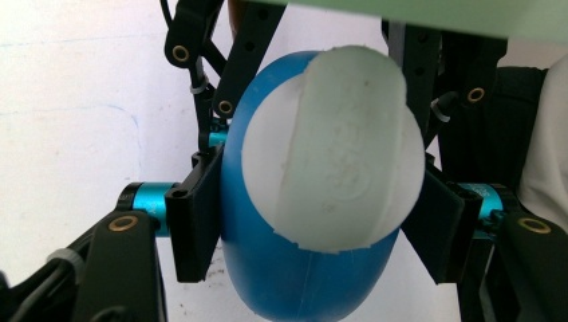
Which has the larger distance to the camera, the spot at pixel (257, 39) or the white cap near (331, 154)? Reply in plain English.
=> I think the spot at pixel (257, 39).
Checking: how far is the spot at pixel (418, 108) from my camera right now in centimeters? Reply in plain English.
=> Somewhere near 12.6 centimetres.
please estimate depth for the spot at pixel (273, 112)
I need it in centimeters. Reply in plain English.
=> It's about 7.0 centimetres away.
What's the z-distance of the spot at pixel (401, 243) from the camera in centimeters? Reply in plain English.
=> It's 28.5 centimetres away.
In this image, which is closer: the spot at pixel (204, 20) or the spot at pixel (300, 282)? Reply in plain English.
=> I'd say the spot at pixel (300, 282).
